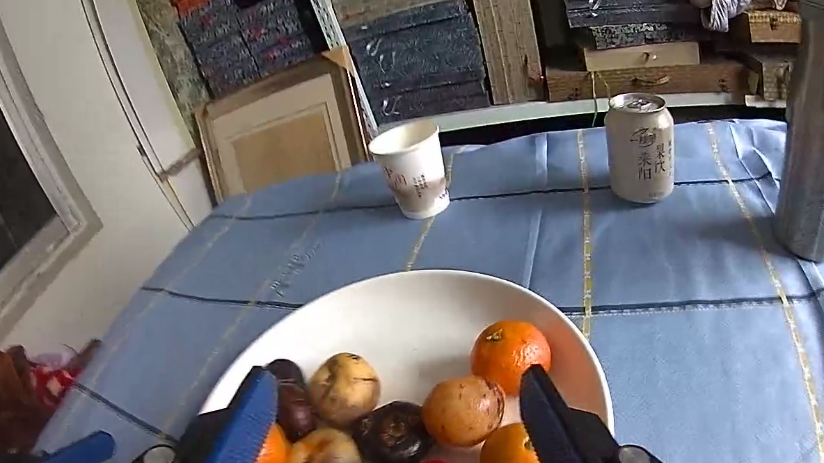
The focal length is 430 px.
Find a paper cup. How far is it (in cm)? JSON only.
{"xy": [410, 156], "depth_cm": 39.7}
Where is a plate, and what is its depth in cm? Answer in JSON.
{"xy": [417, 326], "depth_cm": 30.5}
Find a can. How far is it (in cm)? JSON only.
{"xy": [638, 119], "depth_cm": 30.3}
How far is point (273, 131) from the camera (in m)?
1.317
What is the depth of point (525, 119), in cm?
118.4
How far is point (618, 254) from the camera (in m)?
0.311
